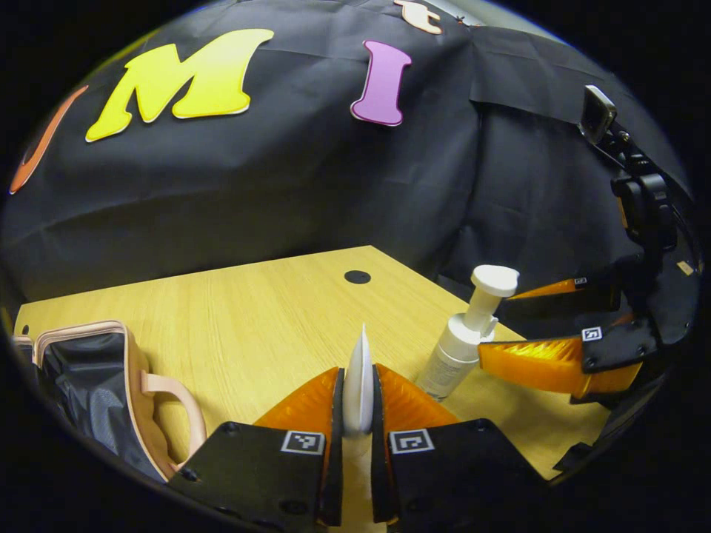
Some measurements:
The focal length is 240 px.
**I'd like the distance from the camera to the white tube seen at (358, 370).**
approx. 12.0 centimetres

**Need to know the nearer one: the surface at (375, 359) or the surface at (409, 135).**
the surface at (375, 359)

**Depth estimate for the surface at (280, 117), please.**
approx. 33.6 centimetres

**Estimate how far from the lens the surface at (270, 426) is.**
approx. 7.1 centimetres

